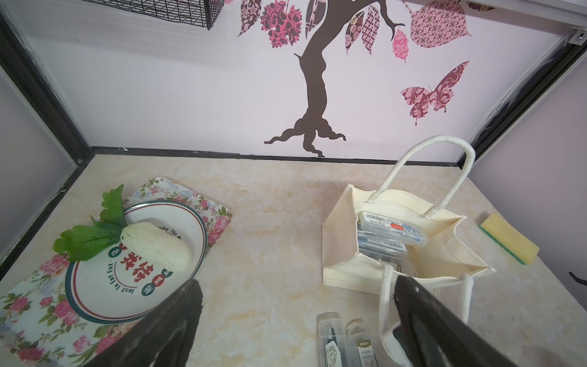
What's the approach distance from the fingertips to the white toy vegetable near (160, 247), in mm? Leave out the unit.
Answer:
185
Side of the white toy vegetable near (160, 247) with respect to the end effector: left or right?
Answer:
left
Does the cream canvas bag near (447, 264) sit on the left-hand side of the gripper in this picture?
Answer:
no
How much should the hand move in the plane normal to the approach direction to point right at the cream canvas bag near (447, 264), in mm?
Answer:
264 to the right; 201 down
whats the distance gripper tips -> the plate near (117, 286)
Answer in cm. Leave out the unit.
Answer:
38
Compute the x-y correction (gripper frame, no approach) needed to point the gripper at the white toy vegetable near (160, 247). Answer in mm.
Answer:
219 to the left; 159 down
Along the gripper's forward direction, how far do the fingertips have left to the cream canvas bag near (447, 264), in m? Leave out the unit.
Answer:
0.19
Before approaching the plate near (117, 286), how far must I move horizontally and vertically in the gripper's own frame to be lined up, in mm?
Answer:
283 to the left; 204 down
